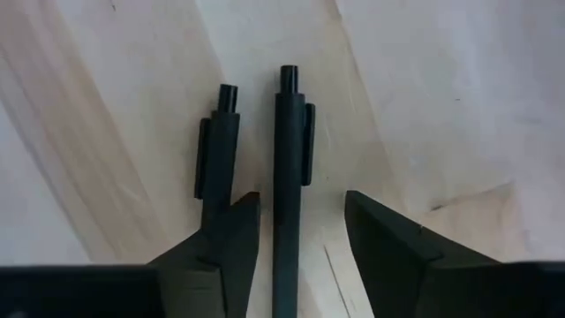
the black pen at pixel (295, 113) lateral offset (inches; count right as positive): -0.2
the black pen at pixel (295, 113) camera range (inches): 3.9
